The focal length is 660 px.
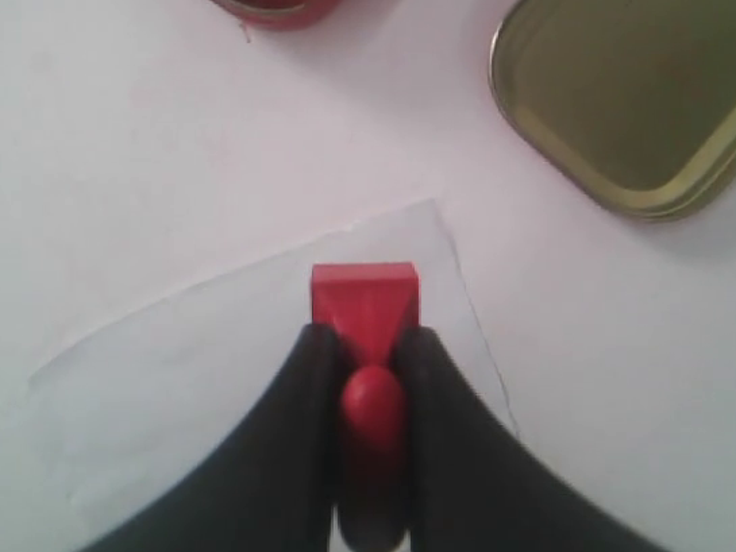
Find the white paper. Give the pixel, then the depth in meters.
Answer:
[205, 382], 0.221 meters

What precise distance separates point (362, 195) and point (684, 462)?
13.7cm

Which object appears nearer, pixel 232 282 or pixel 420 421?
pixel 420 421

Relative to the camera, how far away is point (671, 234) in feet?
0.727

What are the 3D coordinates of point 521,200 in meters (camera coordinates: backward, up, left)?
(-0.220, 0.025, -0.051)

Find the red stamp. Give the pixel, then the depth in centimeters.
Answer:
(363,304), 11.2 centimeters

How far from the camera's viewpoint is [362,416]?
0.097 meters

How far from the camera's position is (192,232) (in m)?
0.218

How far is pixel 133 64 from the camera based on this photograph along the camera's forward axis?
0.698 feet

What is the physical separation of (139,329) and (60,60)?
0.091 m

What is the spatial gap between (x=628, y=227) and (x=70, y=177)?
7.21 inches

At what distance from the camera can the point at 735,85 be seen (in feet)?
0.712

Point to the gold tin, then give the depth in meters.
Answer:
[650, 69], 0.216 meters

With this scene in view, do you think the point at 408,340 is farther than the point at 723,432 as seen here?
No

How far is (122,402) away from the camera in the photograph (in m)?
0.220

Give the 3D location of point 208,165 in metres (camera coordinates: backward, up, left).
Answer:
(-0.216, 0.036, 0.052)

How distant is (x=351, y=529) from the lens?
104 mm

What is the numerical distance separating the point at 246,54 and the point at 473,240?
0.097m

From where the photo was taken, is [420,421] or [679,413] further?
[679,413]

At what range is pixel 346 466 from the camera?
10.1 cm
